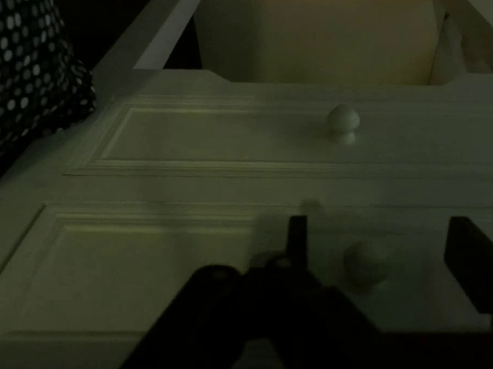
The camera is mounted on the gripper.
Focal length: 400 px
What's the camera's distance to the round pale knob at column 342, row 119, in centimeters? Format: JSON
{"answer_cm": 23.0}
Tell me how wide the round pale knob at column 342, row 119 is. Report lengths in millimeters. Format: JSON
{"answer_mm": 18}
